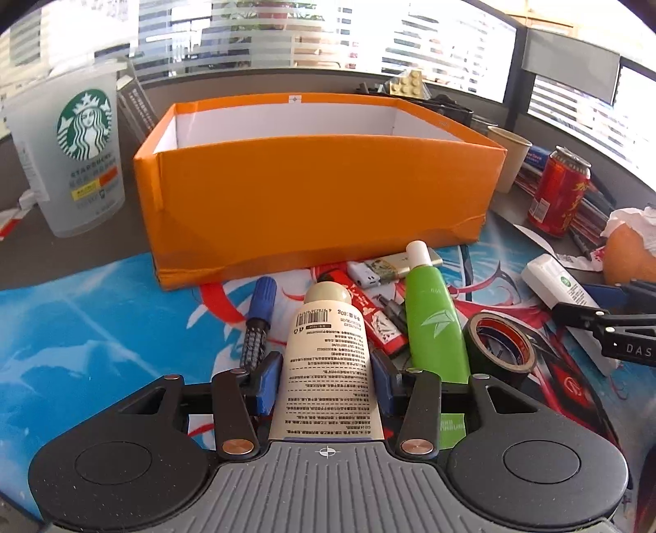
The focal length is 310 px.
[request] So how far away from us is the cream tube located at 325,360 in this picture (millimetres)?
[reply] That's 122 millimetres.
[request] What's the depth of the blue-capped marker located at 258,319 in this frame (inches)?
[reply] Roughly 7.0 inches.
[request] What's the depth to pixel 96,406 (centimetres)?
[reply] Estimated at 13.0 centimetres.
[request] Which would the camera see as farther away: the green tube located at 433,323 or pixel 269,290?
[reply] Looks like pixel 269,290.
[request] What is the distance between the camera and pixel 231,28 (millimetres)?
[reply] Pixel 231,28 sits about 307 millimetres away.
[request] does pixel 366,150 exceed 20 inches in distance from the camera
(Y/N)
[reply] N
